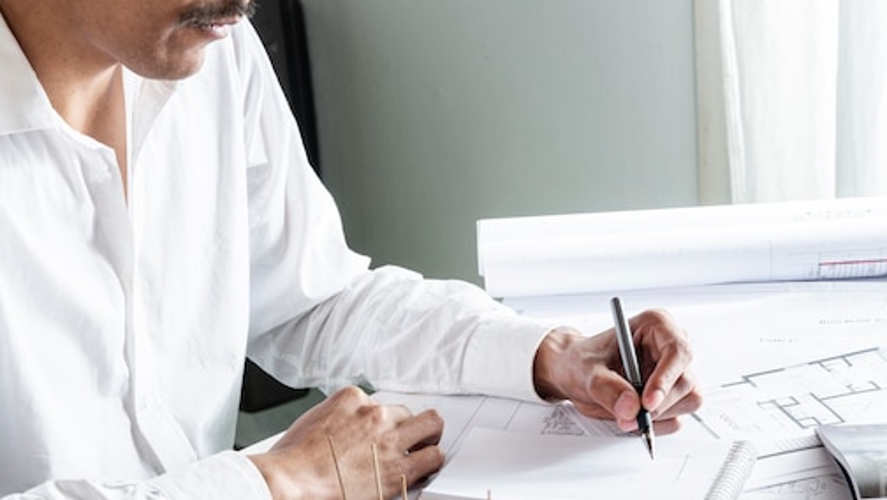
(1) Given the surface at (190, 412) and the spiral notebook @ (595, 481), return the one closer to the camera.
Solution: spiral notebook @ (595, 481)
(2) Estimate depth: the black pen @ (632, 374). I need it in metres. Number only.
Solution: 1.60
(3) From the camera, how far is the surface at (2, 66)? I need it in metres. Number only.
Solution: 1.58
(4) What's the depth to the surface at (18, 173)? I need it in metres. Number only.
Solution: 1.60
